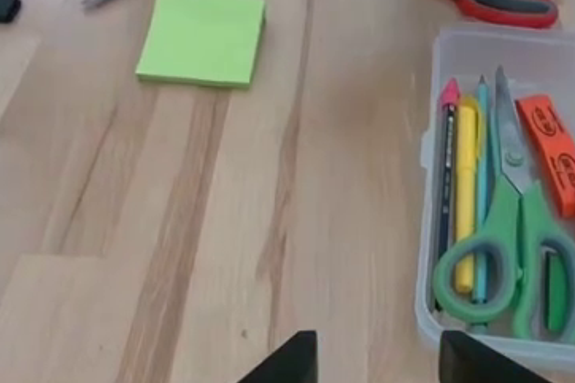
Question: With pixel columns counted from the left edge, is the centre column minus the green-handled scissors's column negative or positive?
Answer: negative

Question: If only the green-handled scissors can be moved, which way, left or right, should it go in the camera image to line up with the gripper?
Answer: left

